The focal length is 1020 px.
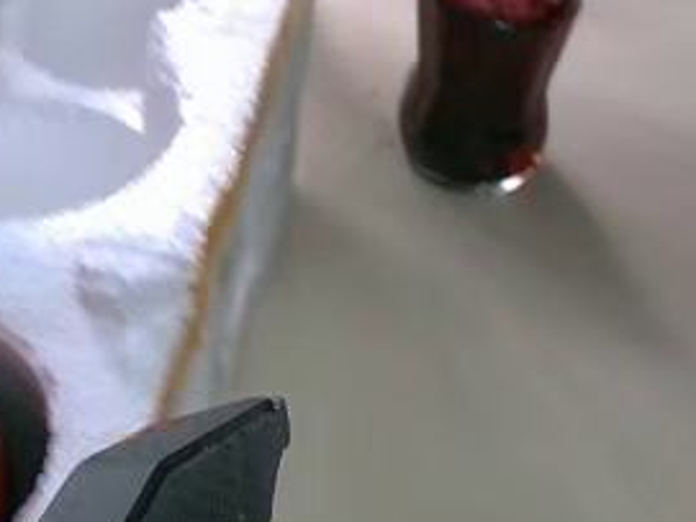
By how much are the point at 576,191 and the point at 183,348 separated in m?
0.22

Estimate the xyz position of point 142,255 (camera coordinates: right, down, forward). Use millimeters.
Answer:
(-39, -1, 208)

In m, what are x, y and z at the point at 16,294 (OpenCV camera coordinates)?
(-0.060, 0.007, 0.200)

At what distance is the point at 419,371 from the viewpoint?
0.31 meters

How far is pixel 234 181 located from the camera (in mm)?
226

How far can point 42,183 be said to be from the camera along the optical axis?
246 mm

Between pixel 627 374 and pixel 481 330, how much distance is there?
4.9 cm

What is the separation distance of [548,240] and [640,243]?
0.114 feet

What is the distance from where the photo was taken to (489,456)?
0.29 metres

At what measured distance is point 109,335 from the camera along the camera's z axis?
0.638ft

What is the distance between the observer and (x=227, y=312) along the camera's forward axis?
0.26m

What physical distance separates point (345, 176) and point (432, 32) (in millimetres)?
62

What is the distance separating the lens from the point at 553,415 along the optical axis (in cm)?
30.1

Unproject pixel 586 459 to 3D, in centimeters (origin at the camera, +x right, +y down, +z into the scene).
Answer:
(7.0, 5.8, 29.0)

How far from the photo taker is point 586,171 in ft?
1.26

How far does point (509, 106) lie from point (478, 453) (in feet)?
0.40

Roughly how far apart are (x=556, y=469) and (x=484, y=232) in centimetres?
9.9

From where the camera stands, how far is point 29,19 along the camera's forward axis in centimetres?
29.1
